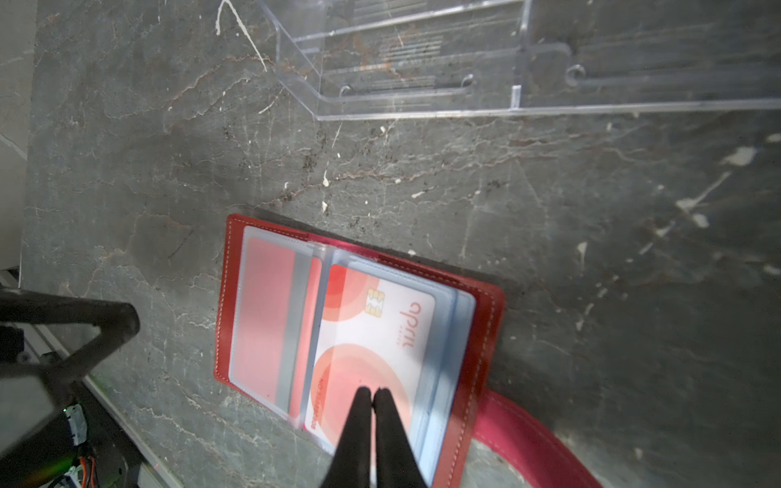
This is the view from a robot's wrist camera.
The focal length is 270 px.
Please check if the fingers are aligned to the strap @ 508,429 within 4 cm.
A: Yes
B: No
B
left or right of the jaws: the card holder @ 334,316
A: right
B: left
B
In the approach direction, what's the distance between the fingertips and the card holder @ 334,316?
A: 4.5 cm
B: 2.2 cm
A
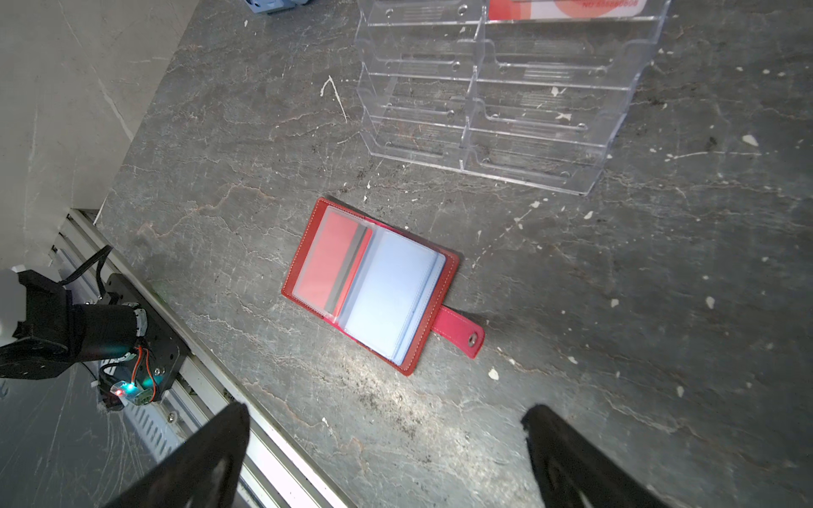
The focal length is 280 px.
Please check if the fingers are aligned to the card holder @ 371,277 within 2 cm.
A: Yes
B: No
B
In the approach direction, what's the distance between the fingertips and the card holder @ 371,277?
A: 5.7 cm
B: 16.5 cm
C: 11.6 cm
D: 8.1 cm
B
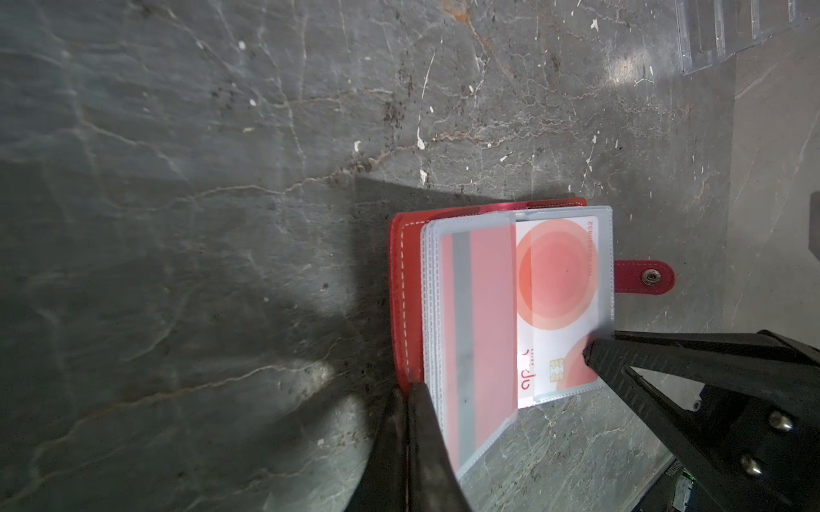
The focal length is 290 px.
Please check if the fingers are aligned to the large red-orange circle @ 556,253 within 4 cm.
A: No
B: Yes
A
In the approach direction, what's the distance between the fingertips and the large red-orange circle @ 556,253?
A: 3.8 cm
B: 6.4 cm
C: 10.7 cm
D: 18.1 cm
B
